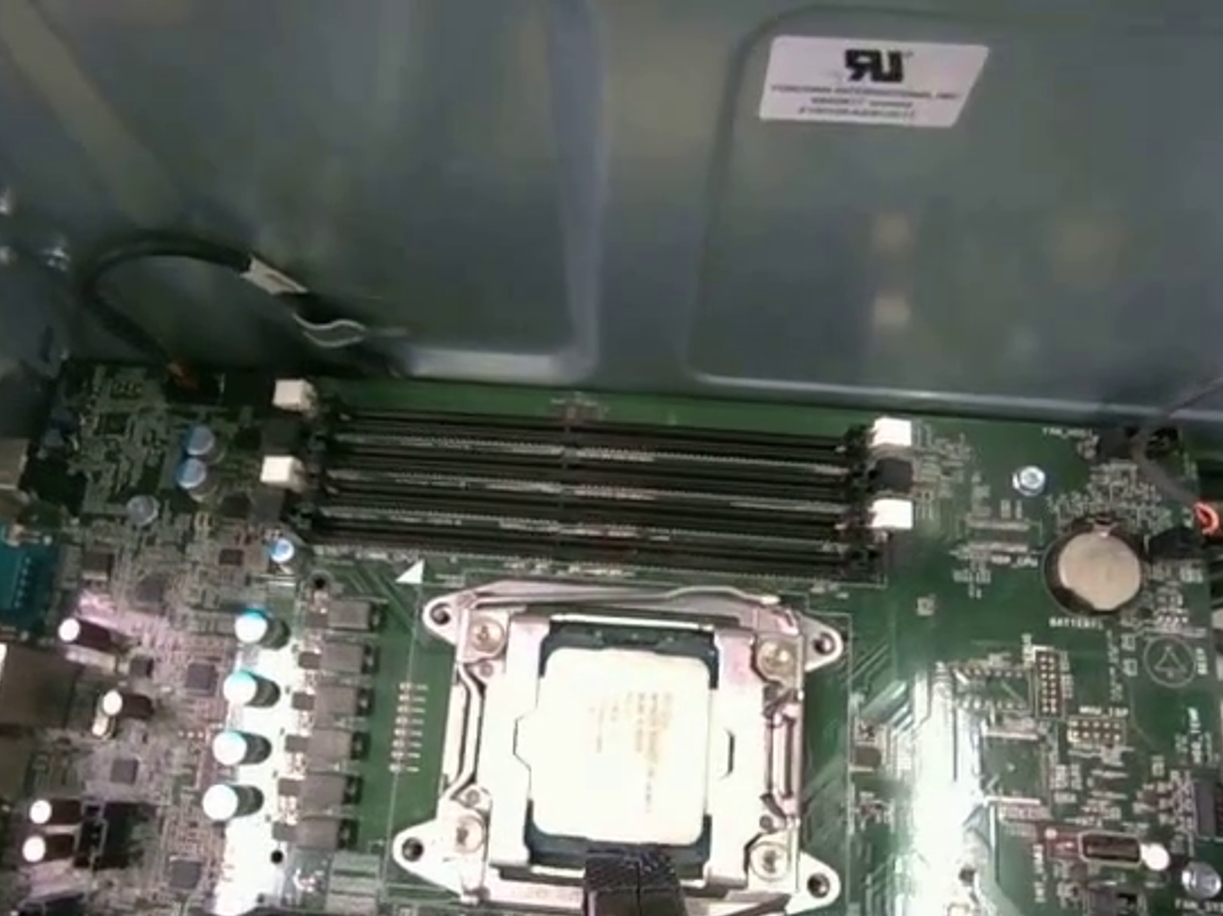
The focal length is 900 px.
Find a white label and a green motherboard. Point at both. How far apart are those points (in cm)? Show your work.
White label: pixel (869, 82), depth ≈ 13.1 cm
Green motherboard: pixel (1016, 813), depth ≈ 20.9 cm
Offset in the image plane ≈ 14.4 cm
Depth offset = 20.9 - 13.1 = 7.8 cm
Straight-line distance = √(offset in the image plane² + depth offset²) = √(14.4² + 7.8²) = 16.4 cm
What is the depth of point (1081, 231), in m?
0.16
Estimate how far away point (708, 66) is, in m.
0.13
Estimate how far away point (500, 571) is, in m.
0.23
